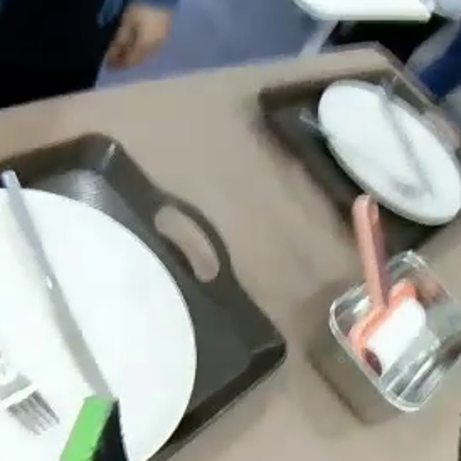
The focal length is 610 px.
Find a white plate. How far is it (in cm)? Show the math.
Position in the image: (354, 111)
Edges: (328, 89), (454, 215)
Span in the image = sqrt((454 - 328)^2 + (215 - 89)^2) = 178 px
Physical span ≈ 26.0 cm
Depth = focal length * physical span / span in the image = 610 * 26.0 / 178 = 89.1 cm
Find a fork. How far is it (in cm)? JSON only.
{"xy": [21, 397], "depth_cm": 39.3}
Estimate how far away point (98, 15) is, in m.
0.68
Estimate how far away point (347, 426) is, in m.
0.55
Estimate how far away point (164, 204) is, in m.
0.57
